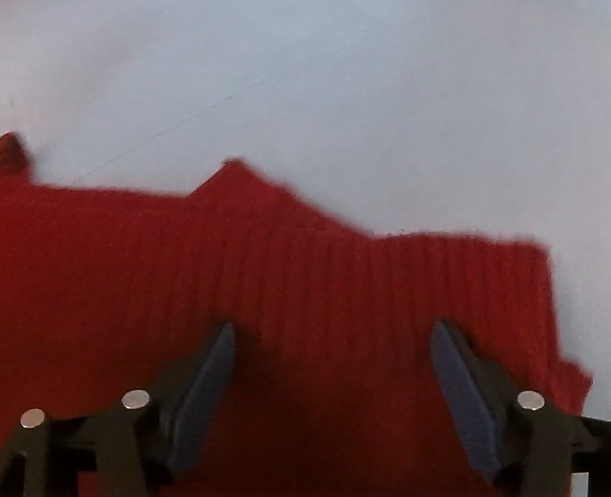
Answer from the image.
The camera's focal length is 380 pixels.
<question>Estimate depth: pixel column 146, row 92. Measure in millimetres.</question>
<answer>185</answer>
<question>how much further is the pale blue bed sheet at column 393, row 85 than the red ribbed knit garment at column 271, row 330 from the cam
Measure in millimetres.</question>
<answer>74</answer>
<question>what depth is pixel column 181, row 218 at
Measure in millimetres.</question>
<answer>131</answer>
